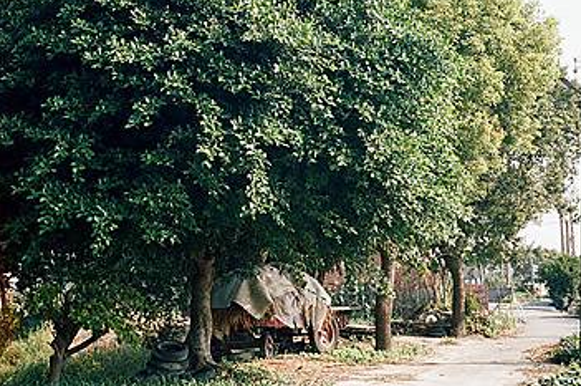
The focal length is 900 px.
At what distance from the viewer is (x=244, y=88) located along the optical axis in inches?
481

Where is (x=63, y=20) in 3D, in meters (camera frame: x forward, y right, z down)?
(12.36, -3.15, -2.39)

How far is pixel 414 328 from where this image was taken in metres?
31.7

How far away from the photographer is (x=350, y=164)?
1333 cm

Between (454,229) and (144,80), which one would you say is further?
(454,229)

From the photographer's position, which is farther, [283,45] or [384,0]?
[384,0]

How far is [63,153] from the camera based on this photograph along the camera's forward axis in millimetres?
11609

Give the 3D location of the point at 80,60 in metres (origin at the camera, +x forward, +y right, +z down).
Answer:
(12.56, -2.96, -1.86)

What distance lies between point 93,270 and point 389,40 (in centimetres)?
574

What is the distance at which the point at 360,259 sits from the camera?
16.4m

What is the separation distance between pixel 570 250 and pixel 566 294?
40.4ft

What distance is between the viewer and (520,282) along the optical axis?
78560mm

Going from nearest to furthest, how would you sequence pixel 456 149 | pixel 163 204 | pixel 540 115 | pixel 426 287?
pixel 163 204, pixel 456 149, pixel 540 115, pixel 426 287

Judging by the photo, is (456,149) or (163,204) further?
(456,149)

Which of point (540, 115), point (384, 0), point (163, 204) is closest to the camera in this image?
point (163, 204)

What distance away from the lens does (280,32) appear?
40.0ft

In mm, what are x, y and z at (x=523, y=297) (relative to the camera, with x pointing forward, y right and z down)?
(70339, 18036, 8042)

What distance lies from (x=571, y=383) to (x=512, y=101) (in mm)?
13832

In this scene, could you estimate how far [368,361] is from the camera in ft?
66.3

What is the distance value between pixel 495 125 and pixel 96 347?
40.8 ft

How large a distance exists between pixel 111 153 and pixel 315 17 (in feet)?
12.4

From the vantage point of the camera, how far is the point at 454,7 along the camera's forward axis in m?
23.5

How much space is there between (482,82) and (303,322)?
25.2 ft
